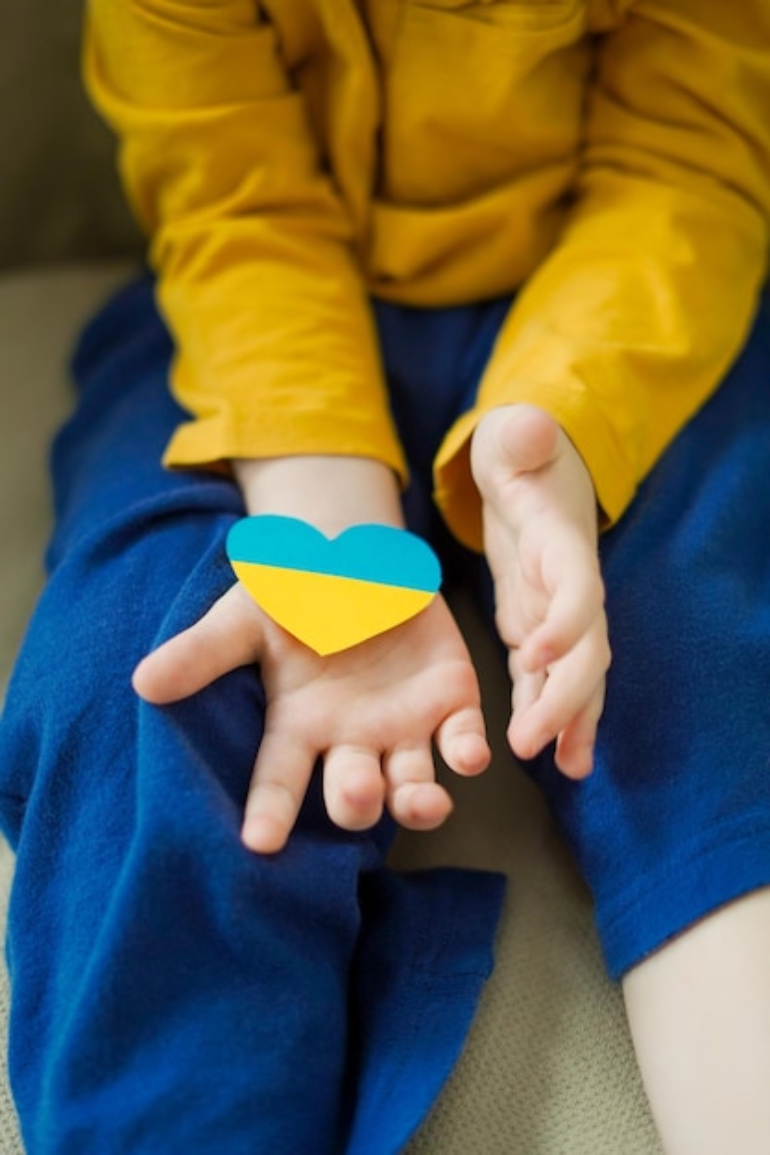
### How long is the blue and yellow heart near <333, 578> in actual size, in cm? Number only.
5.6

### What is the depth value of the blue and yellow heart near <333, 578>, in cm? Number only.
50.4

